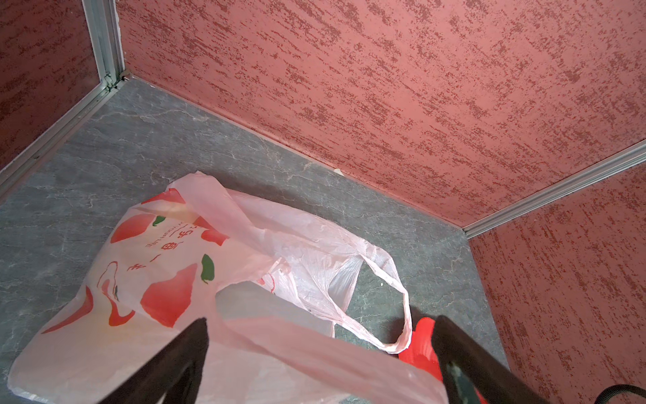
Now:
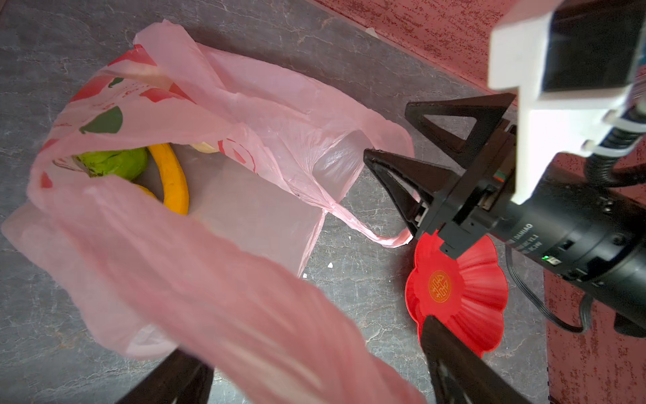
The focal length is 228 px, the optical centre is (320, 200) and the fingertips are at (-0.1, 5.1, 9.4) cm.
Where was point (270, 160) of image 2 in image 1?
[289, 281]
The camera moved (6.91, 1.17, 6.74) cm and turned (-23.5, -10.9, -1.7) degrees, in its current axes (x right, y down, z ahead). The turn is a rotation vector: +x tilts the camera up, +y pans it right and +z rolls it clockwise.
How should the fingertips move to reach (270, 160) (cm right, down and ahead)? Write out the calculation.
Match in image 1: (289, 281)
Lens distortion: small
Without the rotation = (289, 281) rotated by (23.5, 10.9, 1.7) degrees = (333, 184)
Shift in x = 333 - 270 = 63 px
Pixels from centre = 333 - 320 = 13 px
Depth = (focal length * move right - pixels from centre * move ahead) / shift = (228 * 6.91 - 13 * 6.74) / 63 = (1575.48 - 87.62) / 63 = 1487.86 / 63 = 23.6 cm
Right of the camera: about -5.2 cm
Down from the camera: about -3.9 cm
From the fingertips = (right, down, depth) - fingertips = (-5.2, -3.9, 23.6) - (-0.1, 5.1, 9.4) = (-5.1, -9.0, 14.2) cm
Between the fingers? no
